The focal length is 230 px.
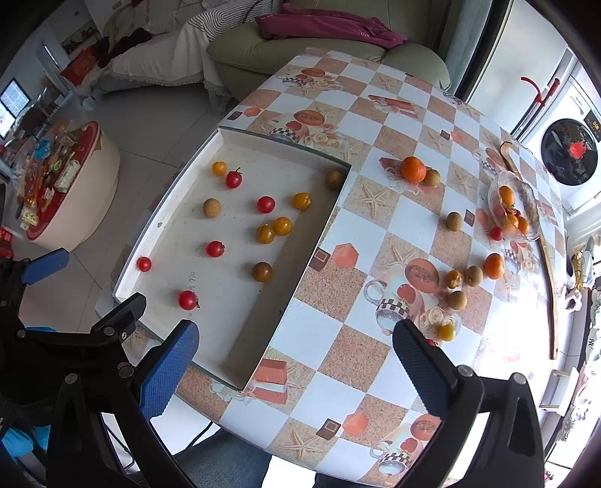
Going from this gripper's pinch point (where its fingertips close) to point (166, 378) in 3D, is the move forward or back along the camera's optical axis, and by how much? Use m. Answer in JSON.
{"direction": "back", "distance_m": 0.057}

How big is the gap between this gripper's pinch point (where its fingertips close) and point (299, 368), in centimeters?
14.0

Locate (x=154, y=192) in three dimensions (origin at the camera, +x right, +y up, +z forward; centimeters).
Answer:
(-72.1, 32.6, 99.3)

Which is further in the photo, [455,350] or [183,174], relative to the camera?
[183,174]

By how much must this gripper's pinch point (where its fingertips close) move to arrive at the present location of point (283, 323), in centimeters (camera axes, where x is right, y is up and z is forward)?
(-1.5, -3.9, 12.3)

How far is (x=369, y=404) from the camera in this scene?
219mm

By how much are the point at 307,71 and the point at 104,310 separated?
23.57 inches

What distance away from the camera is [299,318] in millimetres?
253

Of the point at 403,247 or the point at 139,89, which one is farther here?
the point at 139,89

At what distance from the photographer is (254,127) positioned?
336 mm

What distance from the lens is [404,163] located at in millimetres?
279

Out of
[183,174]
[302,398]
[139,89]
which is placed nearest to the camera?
[302,398]

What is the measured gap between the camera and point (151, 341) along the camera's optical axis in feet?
0.804

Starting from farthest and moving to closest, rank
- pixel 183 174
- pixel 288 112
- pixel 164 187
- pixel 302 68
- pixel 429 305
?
pixel 302 68 > pixel 288 112 > pixel 164 187 > pixel 183 174 > pixel 429 305

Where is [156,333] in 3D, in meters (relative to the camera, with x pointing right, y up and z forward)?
(-0.160, -0.089, 0.222)

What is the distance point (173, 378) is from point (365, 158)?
1.121 ft

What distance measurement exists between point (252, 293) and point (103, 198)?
1200 mm

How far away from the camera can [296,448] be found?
0.666ft

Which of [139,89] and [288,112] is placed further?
[139,89]

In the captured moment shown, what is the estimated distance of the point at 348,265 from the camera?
26.8 centimetres

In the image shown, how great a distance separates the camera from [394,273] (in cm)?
26.2

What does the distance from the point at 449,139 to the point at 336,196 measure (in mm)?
275

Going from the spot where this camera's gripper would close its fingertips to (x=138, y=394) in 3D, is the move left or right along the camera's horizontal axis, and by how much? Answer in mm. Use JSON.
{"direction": "left", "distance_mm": 54}

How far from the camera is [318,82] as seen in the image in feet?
1.222

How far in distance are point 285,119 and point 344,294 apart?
0.293 m

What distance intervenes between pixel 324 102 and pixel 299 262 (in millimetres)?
302

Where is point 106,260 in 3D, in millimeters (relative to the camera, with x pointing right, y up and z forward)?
(-974, -22, 904)
